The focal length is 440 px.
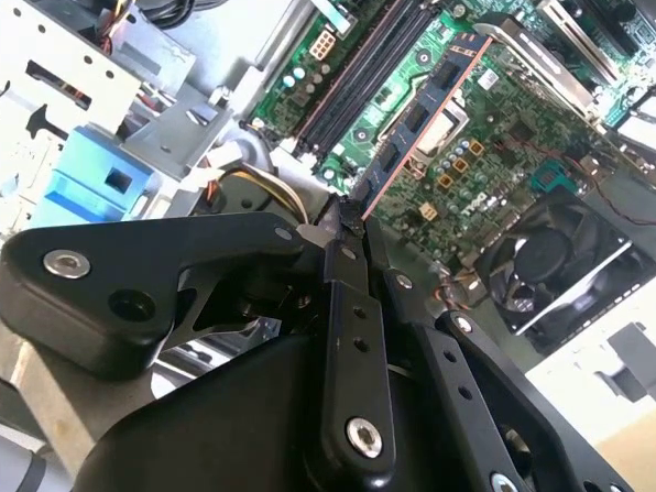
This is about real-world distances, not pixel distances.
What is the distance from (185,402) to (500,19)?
28.8cm

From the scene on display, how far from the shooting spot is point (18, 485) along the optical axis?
38.9 centimetres

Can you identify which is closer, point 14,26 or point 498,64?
point 14,26

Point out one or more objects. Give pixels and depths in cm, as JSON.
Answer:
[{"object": "green motherboard", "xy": [501, 127], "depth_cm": 35.6}]

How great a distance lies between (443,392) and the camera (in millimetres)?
78

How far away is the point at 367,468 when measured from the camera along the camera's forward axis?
58mm

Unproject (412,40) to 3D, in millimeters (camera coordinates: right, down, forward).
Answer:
(62, -152, 318)

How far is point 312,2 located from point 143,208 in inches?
7.91

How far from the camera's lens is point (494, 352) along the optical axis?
0.347 ft

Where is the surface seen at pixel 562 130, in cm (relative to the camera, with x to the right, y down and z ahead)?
(19.6, -9.6, 35.8)

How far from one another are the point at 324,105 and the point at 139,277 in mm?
288

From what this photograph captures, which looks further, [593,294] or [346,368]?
[593,294]

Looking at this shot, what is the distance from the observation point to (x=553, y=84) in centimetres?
27.2

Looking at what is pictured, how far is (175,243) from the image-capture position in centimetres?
8.8

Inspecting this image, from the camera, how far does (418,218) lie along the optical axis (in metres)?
0.40

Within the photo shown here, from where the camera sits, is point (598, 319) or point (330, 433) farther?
point (598, 319)

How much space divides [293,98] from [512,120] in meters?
0.18

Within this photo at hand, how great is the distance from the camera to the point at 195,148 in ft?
0.87
